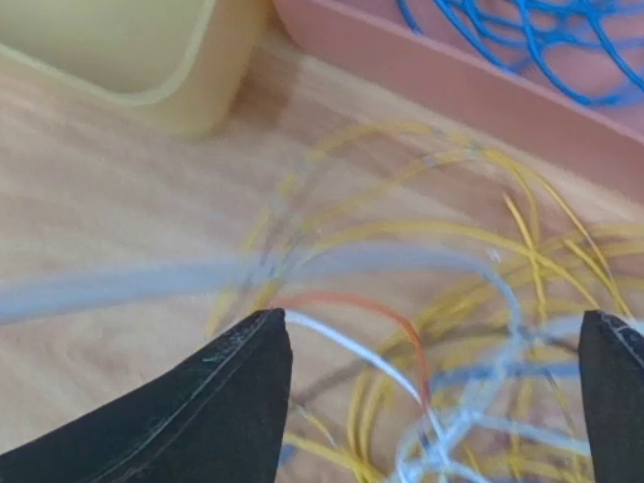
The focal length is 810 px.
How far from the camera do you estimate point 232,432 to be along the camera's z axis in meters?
0.11

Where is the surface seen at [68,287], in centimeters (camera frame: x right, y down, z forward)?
(-7.6, 1.4, 26.0)

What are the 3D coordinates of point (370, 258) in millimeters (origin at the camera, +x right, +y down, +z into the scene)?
(16, 5, 254)

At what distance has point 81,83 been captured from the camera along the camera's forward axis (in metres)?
0.20

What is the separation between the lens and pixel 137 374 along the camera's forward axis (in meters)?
0.26

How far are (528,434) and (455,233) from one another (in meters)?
0.07

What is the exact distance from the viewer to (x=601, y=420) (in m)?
0.12

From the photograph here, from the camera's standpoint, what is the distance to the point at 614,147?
205 mm

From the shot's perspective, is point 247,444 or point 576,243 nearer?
point 247,444

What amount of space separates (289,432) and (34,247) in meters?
0.10

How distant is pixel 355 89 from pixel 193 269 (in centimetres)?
7.5

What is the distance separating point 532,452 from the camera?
245mm

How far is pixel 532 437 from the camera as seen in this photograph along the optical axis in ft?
0.81

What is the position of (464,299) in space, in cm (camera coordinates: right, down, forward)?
(4.5, 1.8, 25.0)

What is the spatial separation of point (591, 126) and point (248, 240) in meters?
0.11

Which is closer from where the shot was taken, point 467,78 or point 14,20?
point 467,78

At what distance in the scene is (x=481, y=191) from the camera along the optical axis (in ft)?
0.83

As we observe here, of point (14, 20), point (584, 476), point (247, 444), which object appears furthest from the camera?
point (14, 20)

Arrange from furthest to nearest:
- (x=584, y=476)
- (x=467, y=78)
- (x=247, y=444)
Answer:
1. (x=584, y=476)
2. (x=467, y=78)
3. (x=247, y=444)

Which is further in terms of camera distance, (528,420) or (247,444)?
(528,420)

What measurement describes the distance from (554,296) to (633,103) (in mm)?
67

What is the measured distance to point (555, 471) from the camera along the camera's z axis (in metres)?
0.24

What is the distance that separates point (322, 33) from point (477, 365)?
0.11 m
